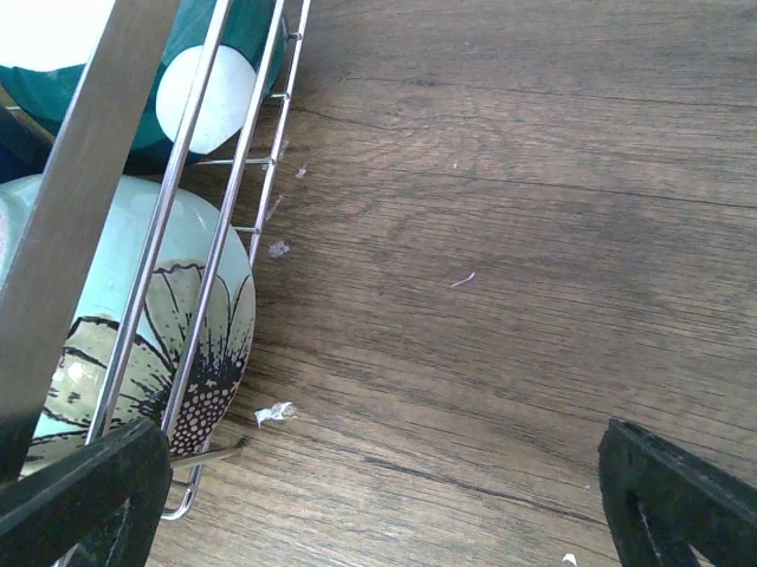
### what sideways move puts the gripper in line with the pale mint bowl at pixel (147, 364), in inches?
2.6 left

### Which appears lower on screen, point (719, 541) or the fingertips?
point (719, 541)

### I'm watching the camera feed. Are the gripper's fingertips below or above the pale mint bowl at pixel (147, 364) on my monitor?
below

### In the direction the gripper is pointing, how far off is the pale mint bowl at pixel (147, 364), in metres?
0.034

